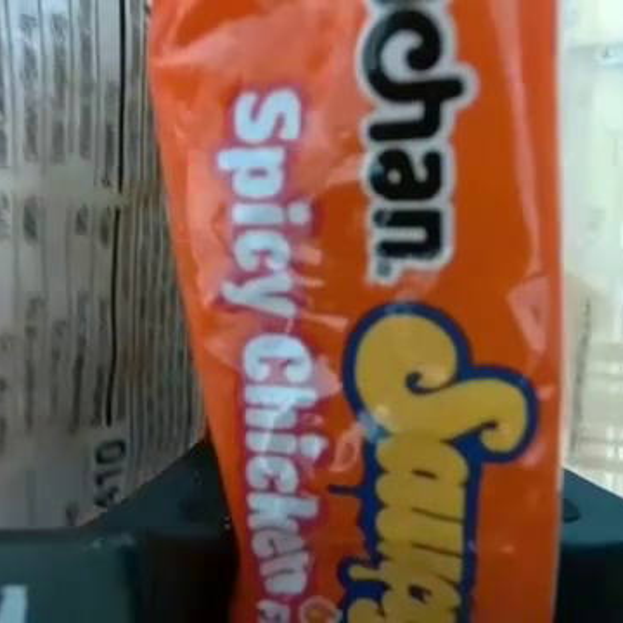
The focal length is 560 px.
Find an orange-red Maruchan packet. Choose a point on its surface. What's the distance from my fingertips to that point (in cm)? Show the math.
Where the fingertips would meet: at (350, 410), depth ≈ 10.9 cm
Orange-red Maruchan packet: at (357, 111), depth ≈ 5.1 cm
Ahead = object depth - fingertip depth = 5.1 - 10.9 = -5.8 cm
Right of the fingertips ≈ -0.5 cm
Down from the fingertips ≈ -3.7 cm
Total distance = √(ahead² + right² + down²) = √((-5.8)² + (-0.5)² + (-3.7)²) = 6.9 cm
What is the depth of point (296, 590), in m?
0.06
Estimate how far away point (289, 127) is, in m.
0.05
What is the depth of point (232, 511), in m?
0.06
